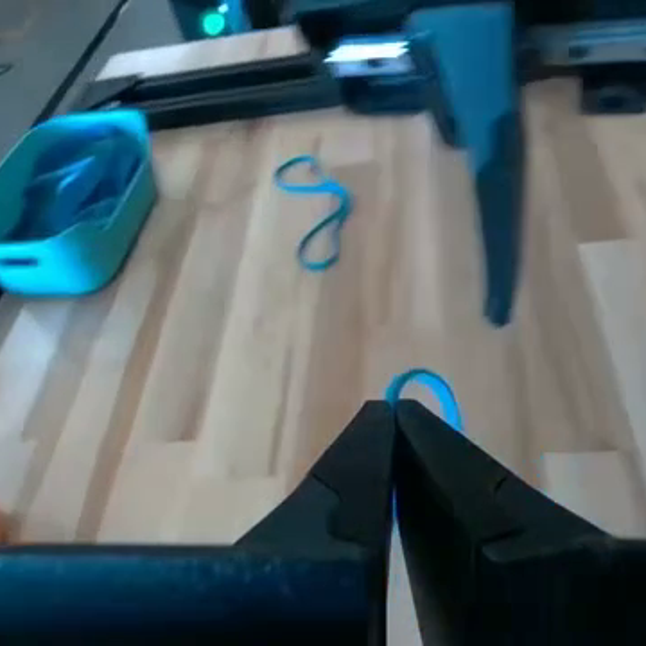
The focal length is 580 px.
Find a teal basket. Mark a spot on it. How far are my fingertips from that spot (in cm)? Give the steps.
Where the fingertips would meet: at (396, 430), depth ≈ 11.0 cm
Teal basket: at (61, 266), depth ≈ 38.1 cm
Forward = object depth - fingertip depth = 38.1 - 11.0 = 27.1 cm
Right of the fingertips ≈ -19.5 cm
Down from the fingertips ≈ -6.0 cm
Total distance = √(forward² + right² + down²) = √(27.1² + (-19.5)² + (-6.0)²) = 33.9 cm
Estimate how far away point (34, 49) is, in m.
3.113
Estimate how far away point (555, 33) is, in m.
0.157
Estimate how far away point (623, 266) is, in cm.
34.3
